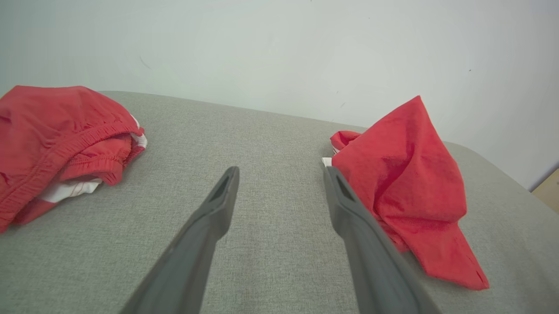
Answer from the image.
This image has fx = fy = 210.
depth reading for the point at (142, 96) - 427 mm
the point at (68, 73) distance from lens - 531 mm
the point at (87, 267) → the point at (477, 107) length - 1071 mm
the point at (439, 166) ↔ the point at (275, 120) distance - 280 mm
